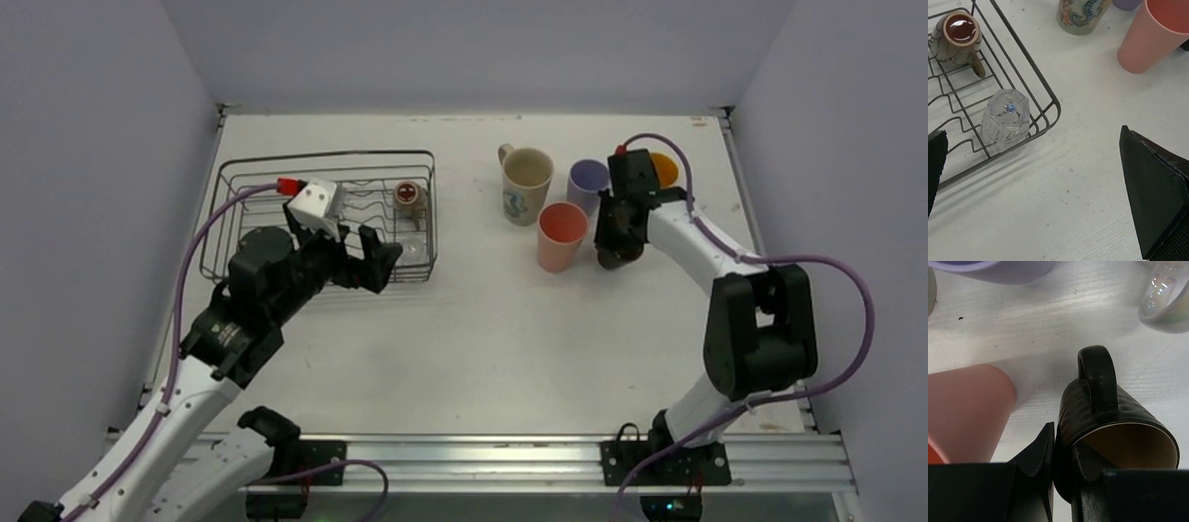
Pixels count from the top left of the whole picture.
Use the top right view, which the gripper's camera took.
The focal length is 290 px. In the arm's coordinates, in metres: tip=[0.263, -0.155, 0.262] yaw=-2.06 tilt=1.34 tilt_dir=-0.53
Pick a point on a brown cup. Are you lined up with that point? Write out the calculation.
Brown cup: at (959, 36)
Spot straight below the gripper: (1005, 213)
Gap right in the image ≈ -0.073 m
Gap up in the image ≈ 0.183 m
Image right, in the arm's axes = (cos(yaw), sin(yaw)) = (cos(-2.06), sin(-2.06)) = (-0.470, -0.883)
Image up, in the arm's axes = (-sin(yaw), cos(yaw)) = (0.883, -0.470)
Move = gap right * image right + gap up * image up = -0.073 * (-0.470, -0.883) + 0.183 * (0.883, -0.470) = (0.196, -0.022) m
New position = tip + move = (0.263, -0.155) + (0.196, -0.022) = (0.459, -0.177) m
Length of the move = sqrt(0.196^2 + (-0.022)^2) = 0.197 m
Lined up (within 0.02 m)? 0.197 >= 0.02, so no
